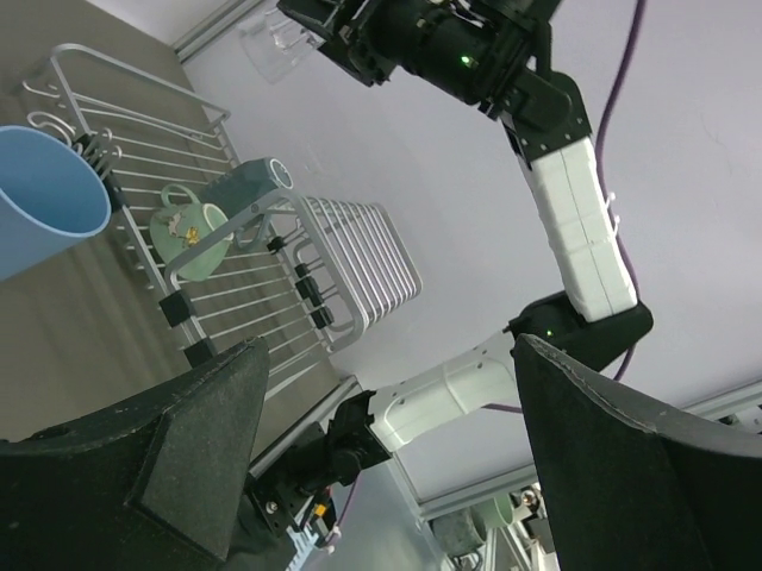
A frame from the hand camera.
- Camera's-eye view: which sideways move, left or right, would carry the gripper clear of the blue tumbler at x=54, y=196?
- Right.
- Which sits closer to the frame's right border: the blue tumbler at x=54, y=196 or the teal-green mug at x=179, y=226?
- The teal-green mug.
